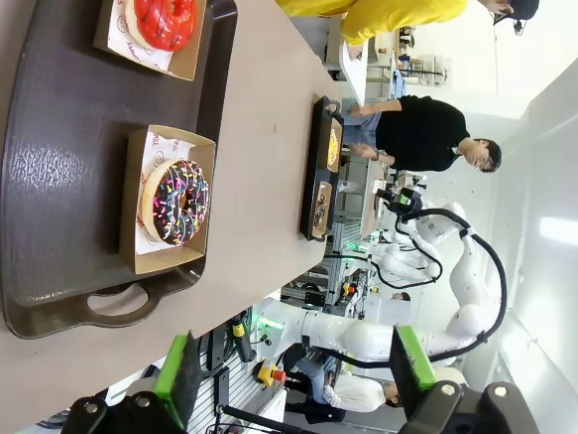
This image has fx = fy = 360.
Question: At what distance from the camera does pixel x=253, y=108 appear?
(A) 1423 mm (B) 589 mm (C) 916 mm
Answer: (B)

Question: Are the camera and pixel x=141, y=72 separated by more than 630 mm?
(A) Yes (B) No
Answer: (B)

Question: Distance of pixel x=510, y=68 from the lens?
(A) 3816 mm (B) 1817 mm
Answer: (A)

